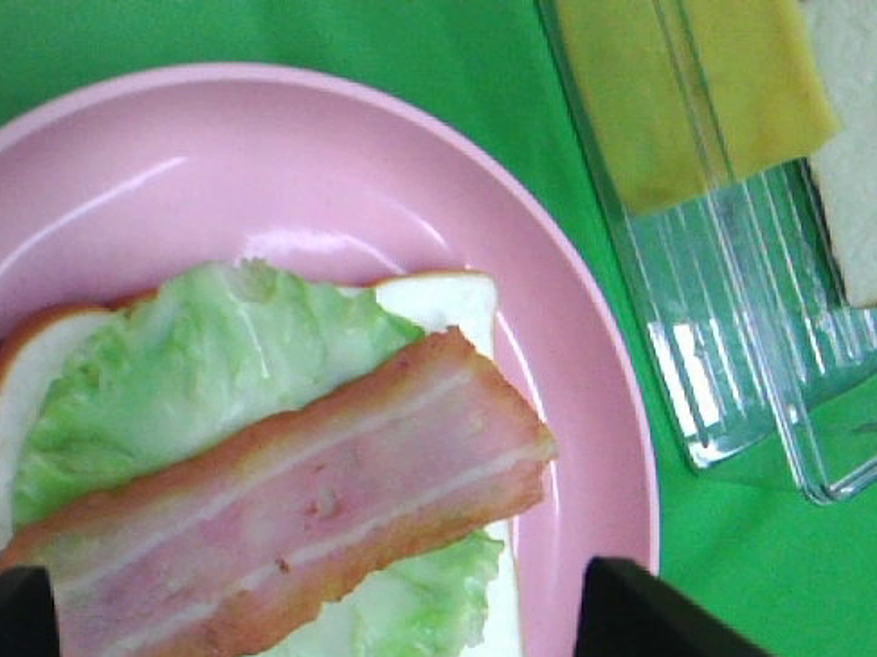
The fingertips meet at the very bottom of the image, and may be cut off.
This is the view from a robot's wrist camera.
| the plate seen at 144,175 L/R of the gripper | left |
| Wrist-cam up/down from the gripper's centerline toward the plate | up |
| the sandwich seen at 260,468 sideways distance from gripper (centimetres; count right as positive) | -1.1 |
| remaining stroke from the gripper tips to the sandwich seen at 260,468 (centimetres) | 7.5 |
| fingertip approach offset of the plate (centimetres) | 10.7 |
